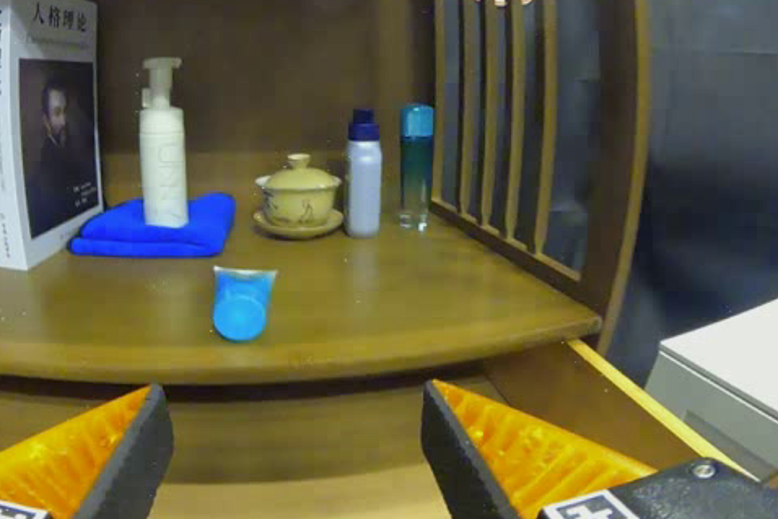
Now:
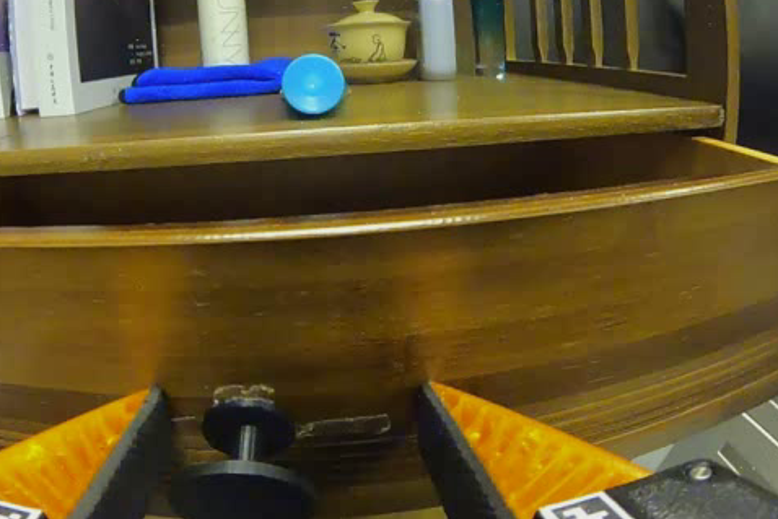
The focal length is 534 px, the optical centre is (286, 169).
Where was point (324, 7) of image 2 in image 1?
[260, 142]
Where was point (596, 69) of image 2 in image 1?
[506, 242]
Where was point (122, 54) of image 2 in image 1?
[68, 198]
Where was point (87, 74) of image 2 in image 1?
[36, 229]
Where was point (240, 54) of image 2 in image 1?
[178, 206]
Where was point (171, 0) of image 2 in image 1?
[115, 127]
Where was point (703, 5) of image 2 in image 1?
[611, 224]
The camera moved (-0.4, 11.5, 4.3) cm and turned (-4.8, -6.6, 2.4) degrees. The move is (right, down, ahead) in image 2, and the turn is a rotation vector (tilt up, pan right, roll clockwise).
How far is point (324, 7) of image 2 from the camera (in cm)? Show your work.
Same point in image 1: (260, 142)
Lens distortion: too large to triangulate
Estimated depth ≈ 55.0 cm
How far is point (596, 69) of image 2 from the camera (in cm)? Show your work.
Same point in image 1: (506, 242)
Lens distortion: too large to triangulate
Estimated depth ≈ 35.9 cm
